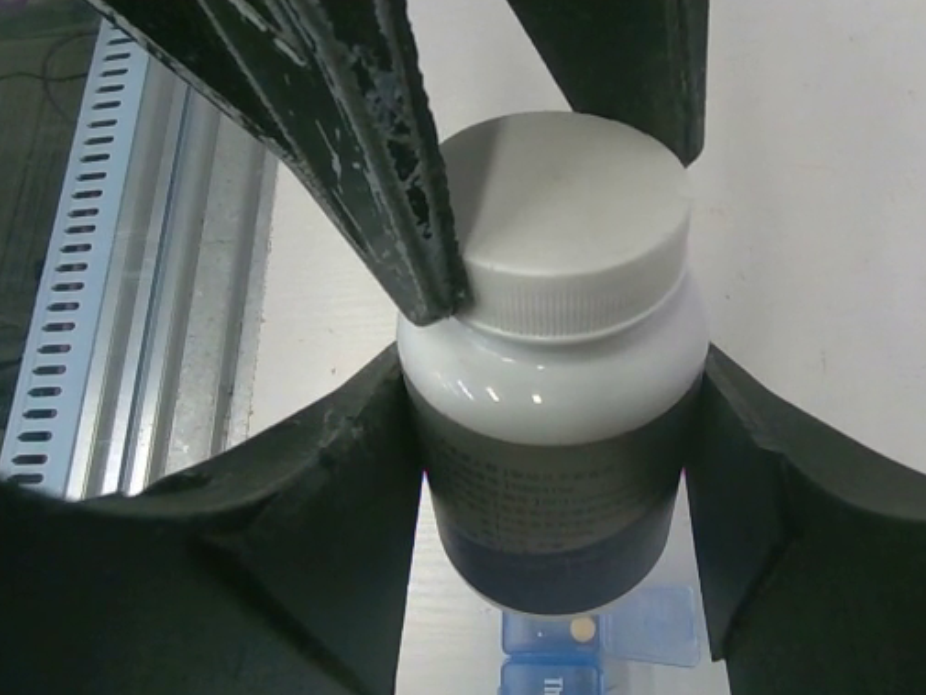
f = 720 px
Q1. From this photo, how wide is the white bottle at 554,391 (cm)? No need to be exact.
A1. Something like 5 centimetres.

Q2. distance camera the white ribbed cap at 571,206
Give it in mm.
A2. Roughly 97 millimetres from the viewpoint.

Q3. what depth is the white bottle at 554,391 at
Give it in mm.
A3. It's about 99 millimetres away.

